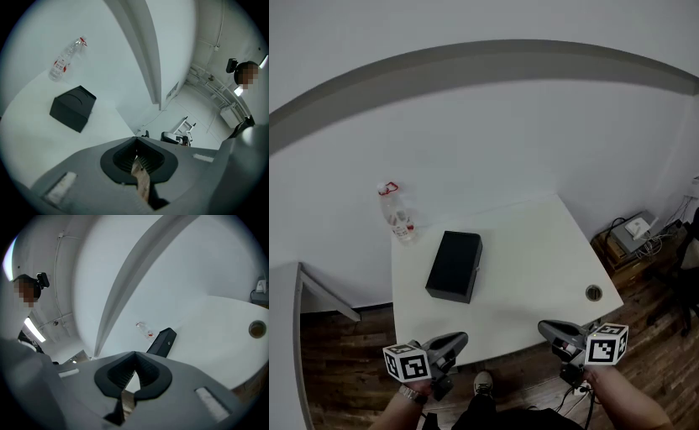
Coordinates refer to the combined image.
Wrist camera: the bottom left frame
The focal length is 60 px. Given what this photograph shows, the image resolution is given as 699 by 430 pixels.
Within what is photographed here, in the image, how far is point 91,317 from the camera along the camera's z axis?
1.010 metres

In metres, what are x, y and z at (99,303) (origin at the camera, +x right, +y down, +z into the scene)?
(-0.469, -0.231, 0.747)

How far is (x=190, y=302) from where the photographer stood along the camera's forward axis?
43.6 cm

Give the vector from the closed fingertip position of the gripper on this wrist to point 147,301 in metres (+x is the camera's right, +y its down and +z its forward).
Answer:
(0.127, -0.253, 0.512)

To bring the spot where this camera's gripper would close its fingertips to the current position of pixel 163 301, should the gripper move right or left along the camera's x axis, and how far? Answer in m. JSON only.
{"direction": "right", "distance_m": 0.270}

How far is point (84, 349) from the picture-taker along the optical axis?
8.934ft

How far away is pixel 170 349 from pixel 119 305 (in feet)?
2.380

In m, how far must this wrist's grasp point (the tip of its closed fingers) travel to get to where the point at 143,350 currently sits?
0.892

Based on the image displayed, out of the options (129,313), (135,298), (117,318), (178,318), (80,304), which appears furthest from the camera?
(80,304)

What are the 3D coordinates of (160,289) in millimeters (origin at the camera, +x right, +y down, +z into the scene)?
(230, -291, 520)

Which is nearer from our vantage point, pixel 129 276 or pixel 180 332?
pixel 180 332

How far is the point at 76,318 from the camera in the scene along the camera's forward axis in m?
1.771

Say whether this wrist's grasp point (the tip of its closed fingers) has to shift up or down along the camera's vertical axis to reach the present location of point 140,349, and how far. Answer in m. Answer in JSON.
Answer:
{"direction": "down", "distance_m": 0.371}

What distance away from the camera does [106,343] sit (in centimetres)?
137.1

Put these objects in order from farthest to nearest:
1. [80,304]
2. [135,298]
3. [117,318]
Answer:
[80,304] → [117,318] → [135,298]

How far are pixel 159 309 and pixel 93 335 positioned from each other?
142.8 cm

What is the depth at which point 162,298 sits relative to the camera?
1.778 ft

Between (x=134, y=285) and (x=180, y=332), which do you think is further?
(x=134, y=285)

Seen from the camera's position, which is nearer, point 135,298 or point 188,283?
point 188,283

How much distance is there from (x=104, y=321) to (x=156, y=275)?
0.929 metres

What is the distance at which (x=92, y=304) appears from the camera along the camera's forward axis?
0.849 metres

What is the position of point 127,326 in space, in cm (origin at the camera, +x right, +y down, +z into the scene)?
(-11.4, 8.0, 86.9)

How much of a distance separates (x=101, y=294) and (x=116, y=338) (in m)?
0.770

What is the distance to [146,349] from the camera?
0.862 m

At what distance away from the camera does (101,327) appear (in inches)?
40.46

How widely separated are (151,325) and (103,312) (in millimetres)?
617

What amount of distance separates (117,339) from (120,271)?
1.004m
